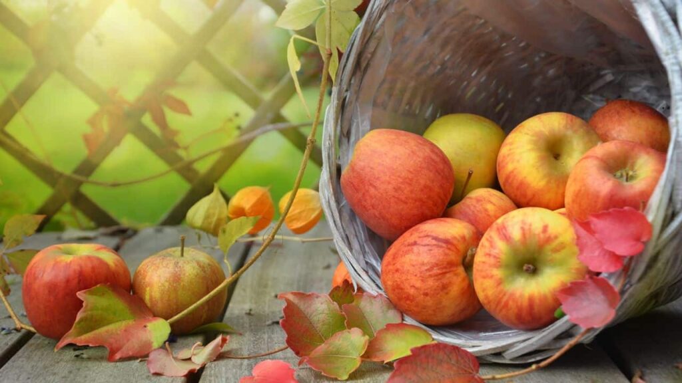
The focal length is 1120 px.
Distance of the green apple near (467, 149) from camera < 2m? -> yes
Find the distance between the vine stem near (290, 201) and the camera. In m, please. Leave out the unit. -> 0.751
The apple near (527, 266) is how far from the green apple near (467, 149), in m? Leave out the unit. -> 0.167
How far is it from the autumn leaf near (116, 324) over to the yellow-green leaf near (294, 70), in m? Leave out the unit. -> 0.211
